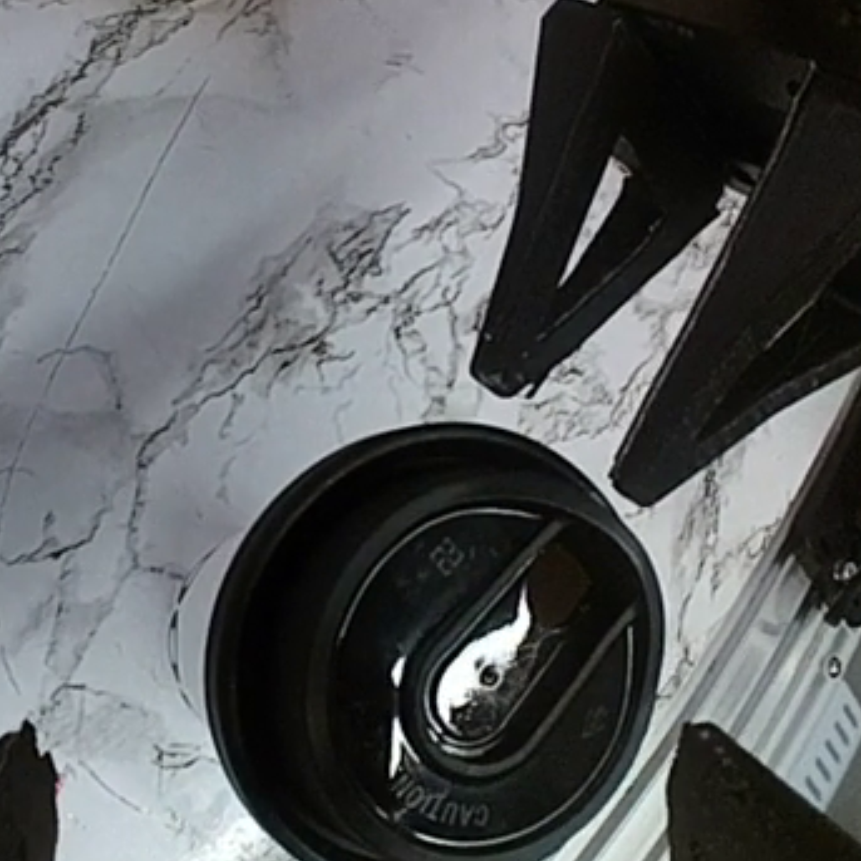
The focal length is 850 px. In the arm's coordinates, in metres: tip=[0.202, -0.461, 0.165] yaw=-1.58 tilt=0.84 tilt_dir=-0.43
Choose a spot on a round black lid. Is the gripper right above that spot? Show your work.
Round black lid: at (433, 646)
Going straight down, the gripper lands at: (277, 748)
Offset right in the picture ≈ 0.024 m
Offset up in the picture ≈ 0.015 m
Picture right, in the arm's axes = (cos(yaw), sin(yaw)) = (cos(-1.58), sin(-1.58)) = (-0.009, -1.000)
Picture up, in the arm's axes = (-sin(yaw), cos(yaw)) = (1.000, -0.009)
Move = offset right · picture right + offset up · picture up = 0.024 · (-0.009, -1.000) + 0.015 · (1.000, -0.009) = (0.015, -0.024) m
New position = tip + move = (0.202, -0.461) + (0.015, -0.024) = (0.217, -0.485) m
Length of the move = √(0.015² + (-0.024)²) = 0.028 m
Lined up (within 0.02 m)? 0.028 ≥ 0.02, so no
